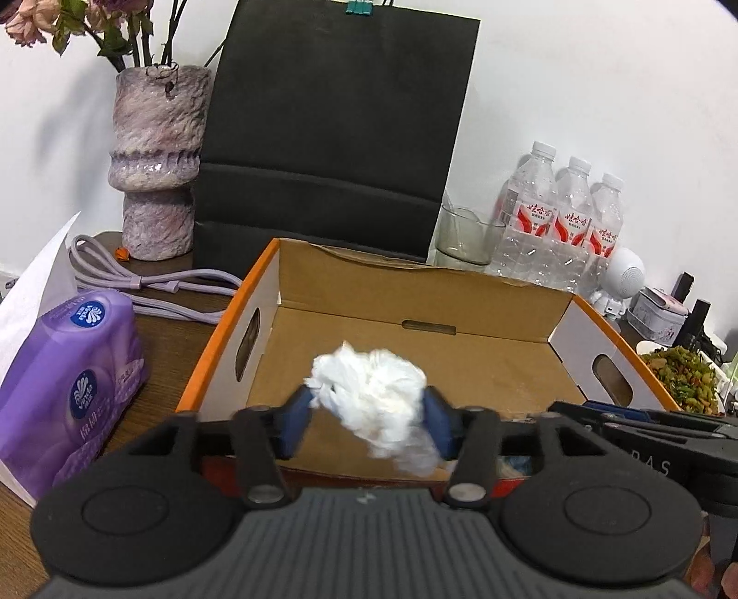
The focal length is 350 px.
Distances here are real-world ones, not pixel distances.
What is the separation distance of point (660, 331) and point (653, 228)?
0.184 meters

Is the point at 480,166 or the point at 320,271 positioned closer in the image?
the point at 320,271

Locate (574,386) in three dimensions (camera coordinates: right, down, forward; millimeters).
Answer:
(217, 80, 309)

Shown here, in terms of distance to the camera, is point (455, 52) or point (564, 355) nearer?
point (455, 52)

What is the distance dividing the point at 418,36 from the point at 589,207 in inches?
12.68

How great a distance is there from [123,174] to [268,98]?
18.7 centimetres

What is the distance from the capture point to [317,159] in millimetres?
315

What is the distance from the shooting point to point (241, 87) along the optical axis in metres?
0.274

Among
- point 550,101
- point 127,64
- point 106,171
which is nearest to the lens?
point 127,64

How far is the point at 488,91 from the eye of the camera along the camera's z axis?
36.7 centimetres

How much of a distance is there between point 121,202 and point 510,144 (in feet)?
1.943

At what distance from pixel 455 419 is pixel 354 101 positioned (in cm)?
30.3

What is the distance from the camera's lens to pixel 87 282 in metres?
0.275

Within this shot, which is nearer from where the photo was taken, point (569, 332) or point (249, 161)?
point (249, 161)

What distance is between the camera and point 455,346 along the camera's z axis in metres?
0.337

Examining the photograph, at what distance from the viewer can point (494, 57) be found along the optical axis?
341 millimetres

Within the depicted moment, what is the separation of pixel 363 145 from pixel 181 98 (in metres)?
0.213

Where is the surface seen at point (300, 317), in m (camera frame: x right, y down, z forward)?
(-0.064, 0.008, 0.328)

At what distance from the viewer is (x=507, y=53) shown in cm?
33.6

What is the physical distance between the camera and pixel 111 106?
0.358 meters

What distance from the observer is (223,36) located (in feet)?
1.063

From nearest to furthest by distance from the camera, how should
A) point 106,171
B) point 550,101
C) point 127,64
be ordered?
point 127,64 < point 550,101 < point 106,171

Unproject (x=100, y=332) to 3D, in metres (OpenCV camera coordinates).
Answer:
(-0.152, 0.013, 0.153)
